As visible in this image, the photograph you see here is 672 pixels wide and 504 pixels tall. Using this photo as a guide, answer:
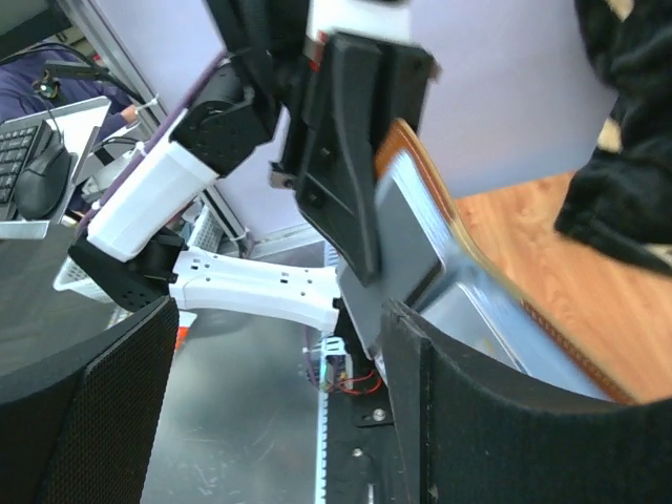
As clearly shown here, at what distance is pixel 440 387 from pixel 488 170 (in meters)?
0.738

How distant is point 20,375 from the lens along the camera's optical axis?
0.079 meters

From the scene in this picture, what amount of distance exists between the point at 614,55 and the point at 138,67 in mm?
615

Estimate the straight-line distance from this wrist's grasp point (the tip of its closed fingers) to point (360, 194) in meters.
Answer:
0.098

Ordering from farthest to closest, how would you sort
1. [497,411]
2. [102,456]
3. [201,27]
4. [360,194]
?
[201,27] > [360,194] > [102,456] > [497,411]

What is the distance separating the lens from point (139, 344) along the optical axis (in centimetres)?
10.8

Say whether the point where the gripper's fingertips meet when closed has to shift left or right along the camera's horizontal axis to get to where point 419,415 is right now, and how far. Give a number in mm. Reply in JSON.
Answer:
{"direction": "right", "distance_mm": 37}

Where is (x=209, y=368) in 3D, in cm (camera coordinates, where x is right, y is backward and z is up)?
(-20.2, -70.6, -18.5)

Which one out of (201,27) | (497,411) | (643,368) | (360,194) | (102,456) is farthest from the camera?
(201,27)

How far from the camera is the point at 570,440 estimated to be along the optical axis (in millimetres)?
51

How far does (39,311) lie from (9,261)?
0.937m

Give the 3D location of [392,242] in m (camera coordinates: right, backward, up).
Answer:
(0.026, -0.218, 0.005)

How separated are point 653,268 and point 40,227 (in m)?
0.715

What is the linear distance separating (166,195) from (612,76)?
511mm

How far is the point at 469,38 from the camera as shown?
2.049 ft

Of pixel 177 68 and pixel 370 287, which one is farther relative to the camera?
pixel 177 68

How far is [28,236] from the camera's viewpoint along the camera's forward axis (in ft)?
1.584

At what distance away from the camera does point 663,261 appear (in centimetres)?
55.8

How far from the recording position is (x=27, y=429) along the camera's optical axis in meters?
0.062

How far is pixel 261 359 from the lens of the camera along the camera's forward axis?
0.681 m

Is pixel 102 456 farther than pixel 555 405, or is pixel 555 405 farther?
pixel 102 456

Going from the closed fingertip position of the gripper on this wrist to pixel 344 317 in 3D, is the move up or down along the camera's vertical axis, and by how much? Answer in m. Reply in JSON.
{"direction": "down", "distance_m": 0.054}

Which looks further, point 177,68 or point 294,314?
point 177,68

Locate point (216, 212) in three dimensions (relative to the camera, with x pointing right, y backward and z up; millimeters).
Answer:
(-220, -817, 73)

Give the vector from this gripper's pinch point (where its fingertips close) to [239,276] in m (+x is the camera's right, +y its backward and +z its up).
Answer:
(-0.090, -0.357, -0.009)

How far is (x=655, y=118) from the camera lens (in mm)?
517

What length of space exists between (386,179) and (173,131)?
21.2 cm
